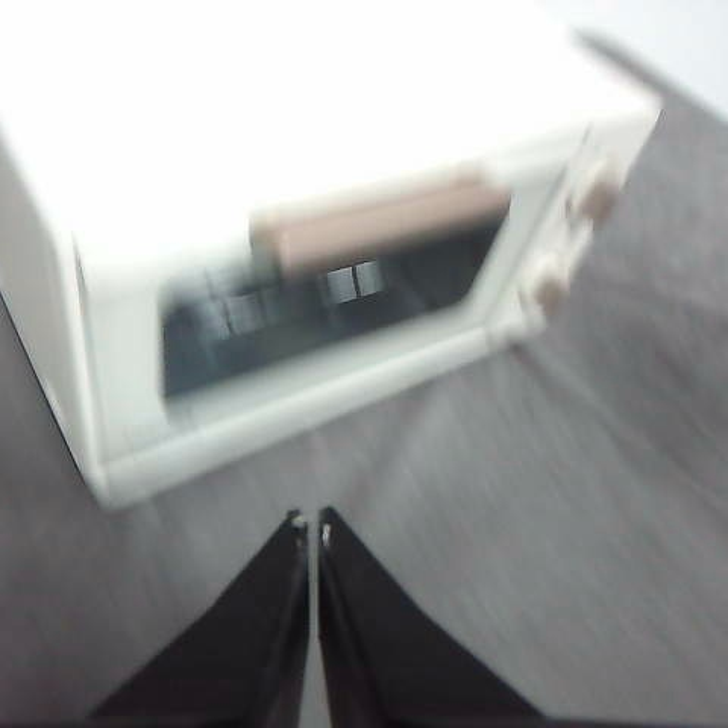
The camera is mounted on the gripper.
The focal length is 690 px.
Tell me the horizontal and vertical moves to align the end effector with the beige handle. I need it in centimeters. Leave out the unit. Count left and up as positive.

[-1.1, +1.7]

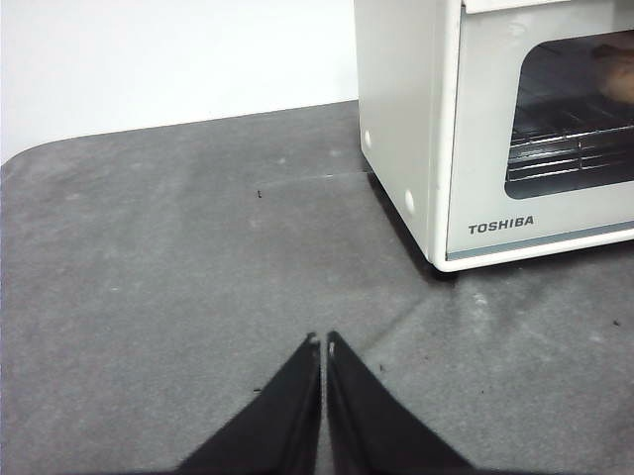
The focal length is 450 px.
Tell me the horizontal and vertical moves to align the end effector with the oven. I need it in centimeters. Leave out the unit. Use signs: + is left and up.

[-8.8, +5.5]

